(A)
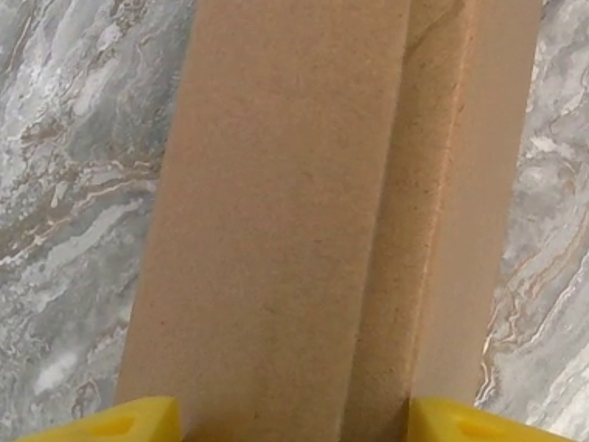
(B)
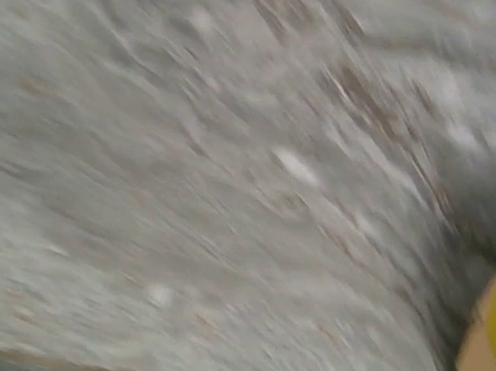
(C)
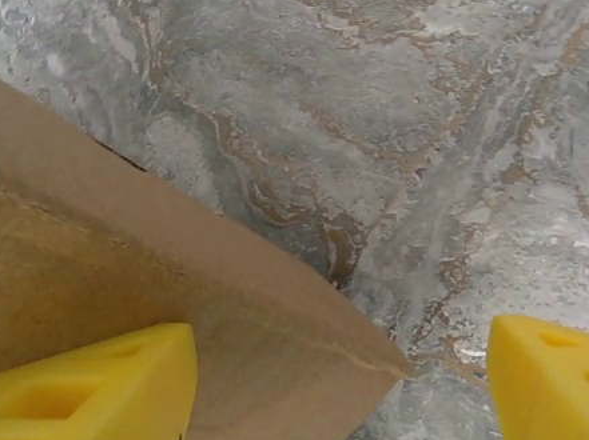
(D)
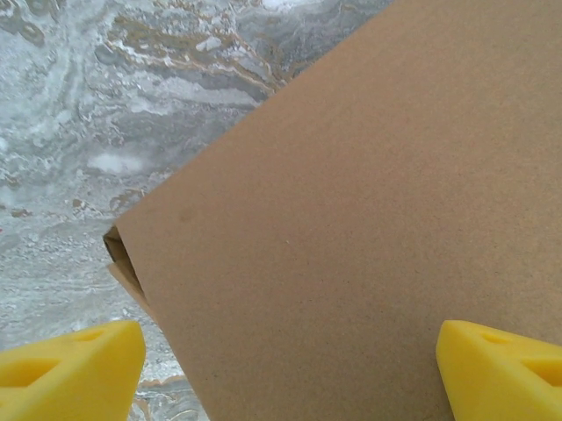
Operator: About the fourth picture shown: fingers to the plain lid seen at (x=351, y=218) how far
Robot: 59 millimetres
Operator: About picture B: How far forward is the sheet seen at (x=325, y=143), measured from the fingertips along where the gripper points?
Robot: 221 millimetres
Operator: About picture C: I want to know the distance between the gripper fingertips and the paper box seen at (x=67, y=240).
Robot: 49 millimetres
